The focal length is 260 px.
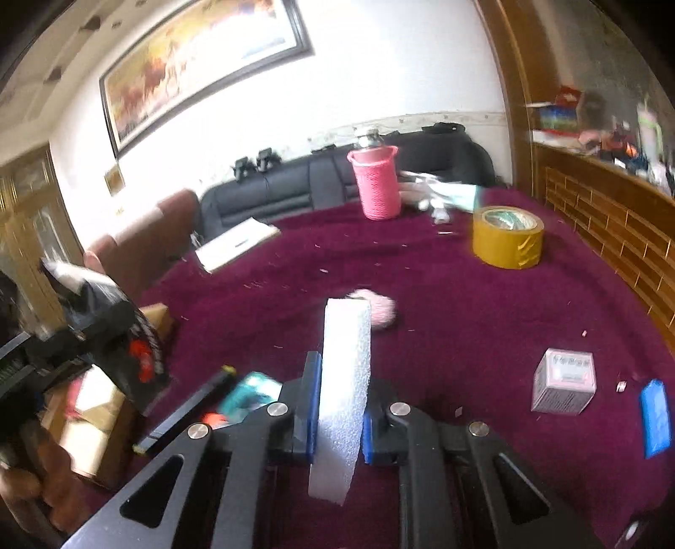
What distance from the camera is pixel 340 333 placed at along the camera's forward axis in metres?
0.085

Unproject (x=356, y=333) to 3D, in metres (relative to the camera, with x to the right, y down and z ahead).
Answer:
(0.007, 0.014, 0.084)

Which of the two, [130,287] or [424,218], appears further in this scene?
[130,287]

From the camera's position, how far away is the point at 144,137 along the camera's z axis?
1.423 metres

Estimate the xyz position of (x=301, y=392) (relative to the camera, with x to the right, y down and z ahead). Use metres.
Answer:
(-0.012, 0.036, 0.088)

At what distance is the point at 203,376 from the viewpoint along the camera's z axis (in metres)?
0.267

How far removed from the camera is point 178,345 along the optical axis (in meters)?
0.331

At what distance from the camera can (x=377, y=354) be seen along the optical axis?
0.239 m

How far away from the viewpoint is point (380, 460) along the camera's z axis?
65mm

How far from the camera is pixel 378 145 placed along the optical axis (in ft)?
1.396

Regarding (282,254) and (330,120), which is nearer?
(282,254)

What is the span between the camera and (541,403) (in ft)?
0.432

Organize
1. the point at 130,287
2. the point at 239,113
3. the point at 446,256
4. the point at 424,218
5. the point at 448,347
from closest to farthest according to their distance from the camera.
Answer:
1. the point at 448,347
2. the point at 446,256
3. the point at 424,218
4. the point at 130,287
5. the point at 239,113

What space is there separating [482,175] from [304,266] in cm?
128.1

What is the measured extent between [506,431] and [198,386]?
1.002ft

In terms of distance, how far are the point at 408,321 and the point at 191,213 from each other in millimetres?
1874

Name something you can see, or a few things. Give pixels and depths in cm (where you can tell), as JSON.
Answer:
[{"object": "white foam block", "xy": [344, 380], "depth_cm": 8.1}, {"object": "open cardboard box", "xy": [97, 422]}, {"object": "pink puff", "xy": [380, 311], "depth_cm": 25.6}, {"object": "pink knitted bottle sleeve", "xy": [378, 186], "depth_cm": 46.2}, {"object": "notebook", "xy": [236, 247], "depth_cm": 57.4}, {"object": "yellow tape roll", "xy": [506, 241], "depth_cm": 27.0}]

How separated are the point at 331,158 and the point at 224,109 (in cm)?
89.1
